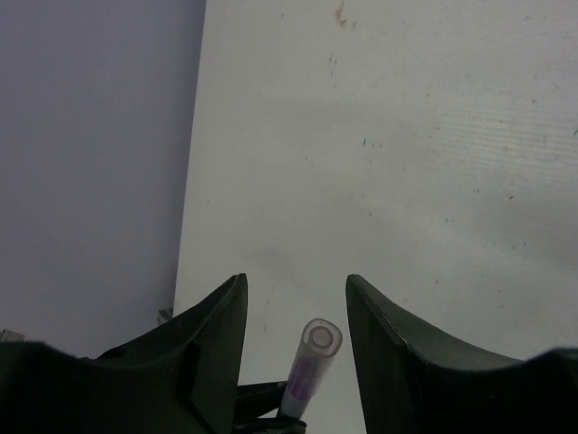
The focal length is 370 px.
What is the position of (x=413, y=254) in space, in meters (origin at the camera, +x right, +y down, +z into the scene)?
(0.099, 0.030, 0.291)

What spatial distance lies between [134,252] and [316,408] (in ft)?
1.35

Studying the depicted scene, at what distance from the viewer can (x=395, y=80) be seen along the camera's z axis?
0.30m

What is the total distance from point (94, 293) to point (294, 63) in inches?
19.14

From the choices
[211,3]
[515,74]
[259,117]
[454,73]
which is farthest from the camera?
[211,3]

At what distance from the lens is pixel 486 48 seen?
24.6cm

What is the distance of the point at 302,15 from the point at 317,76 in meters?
0.07

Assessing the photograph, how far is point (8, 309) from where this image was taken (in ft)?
1.80

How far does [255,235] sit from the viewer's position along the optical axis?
461 millimetres

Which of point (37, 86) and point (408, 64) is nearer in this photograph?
point (408, 64)

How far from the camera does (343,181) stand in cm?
34.7

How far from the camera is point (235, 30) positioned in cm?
49.8

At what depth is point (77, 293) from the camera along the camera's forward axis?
59.9 centimetres

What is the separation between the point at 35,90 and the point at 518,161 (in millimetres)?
572

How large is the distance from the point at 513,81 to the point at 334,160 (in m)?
0.16

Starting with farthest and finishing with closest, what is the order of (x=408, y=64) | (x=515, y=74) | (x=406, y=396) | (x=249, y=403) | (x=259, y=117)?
(x=259, y=117) → (x=408, y=64) → (x=515, y=74) → (x=249, y=403) → (x=406, y=396)

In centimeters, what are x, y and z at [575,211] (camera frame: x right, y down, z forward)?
(16.6, -0.3, 20.8)

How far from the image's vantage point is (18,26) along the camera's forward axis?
0.48 m

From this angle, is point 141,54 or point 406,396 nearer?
point 406,396

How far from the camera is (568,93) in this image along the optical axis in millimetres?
211

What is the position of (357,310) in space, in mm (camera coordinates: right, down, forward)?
(22, 30, 119)

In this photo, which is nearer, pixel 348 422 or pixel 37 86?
pixel 348 422

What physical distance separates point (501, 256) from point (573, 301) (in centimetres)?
4.6
